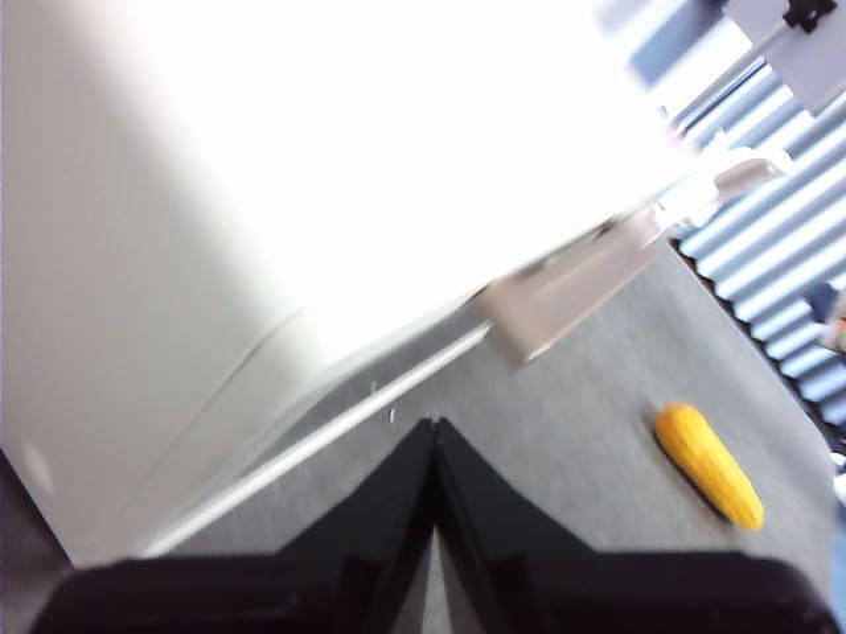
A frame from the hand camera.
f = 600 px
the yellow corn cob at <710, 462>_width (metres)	0.047
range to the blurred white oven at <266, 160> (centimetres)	12.6
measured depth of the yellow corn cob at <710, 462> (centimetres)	55.0
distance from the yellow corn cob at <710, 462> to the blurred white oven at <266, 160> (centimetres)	53.8
